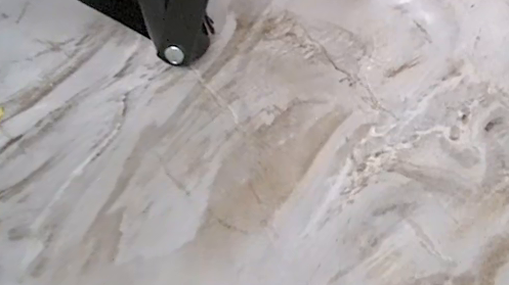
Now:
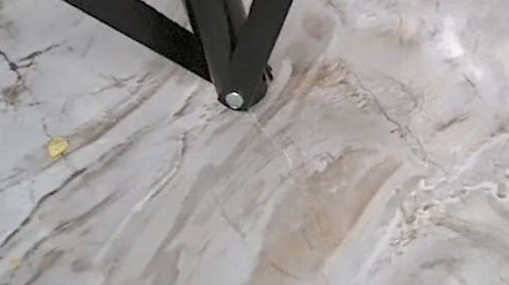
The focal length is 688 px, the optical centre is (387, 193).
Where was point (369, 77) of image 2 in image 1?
[316, 27]
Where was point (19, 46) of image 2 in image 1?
out of view
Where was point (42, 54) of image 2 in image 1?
out of view
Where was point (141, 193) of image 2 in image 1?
[81, 157]
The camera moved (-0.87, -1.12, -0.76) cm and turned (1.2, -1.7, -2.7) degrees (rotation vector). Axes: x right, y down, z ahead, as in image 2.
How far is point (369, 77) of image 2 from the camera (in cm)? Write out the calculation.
Match in image 1: (316, 27)
Lens distortion: small, but non-square pixels can throw off triangulation
Depth by eye ≈ 25.6 cm
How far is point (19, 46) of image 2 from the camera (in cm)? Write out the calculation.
Match in image 1: out of view, so can't triangulate
Depth by eye ≈ 29.2 cm
